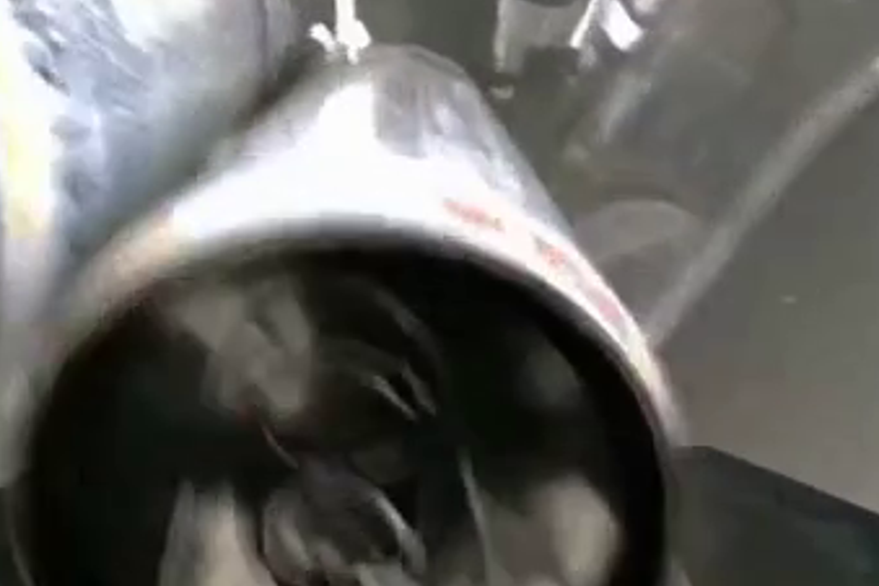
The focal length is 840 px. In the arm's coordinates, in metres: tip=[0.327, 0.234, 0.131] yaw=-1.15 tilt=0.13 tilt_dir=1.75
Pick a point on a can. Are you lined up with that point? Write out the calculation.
Can: at (338, 488)
Going straight down, the gripper lands at: (404, 486)
Error right in the picture ≈ -0.005 m
Error up in the picture ≈ 0.018 m
Picture right, in the arm's axes = (cos(yaw), sin(yaw)) = (cos(-1.15), sin(-1.15)) = (0.408, -0.913)
Picture up, in the arm's axes = (-sin(yaw), cos(yaw)) = (0.913, 0.408)
Move = error right × picture right + error up × picture up = -0.005 × (0.408, -0.913) + 0.018 × (0.913, 0.408) = (0.014, 0.012) m
New position = tip + move = (0.327, 0.234) + (0.014, 0.012) = (0.341, 0.246) m
Length of the move = √(0.014² + 0.012²) = 0.018 m
Lined up (within 0.02 m)? 0.018 < 0.02, so yes
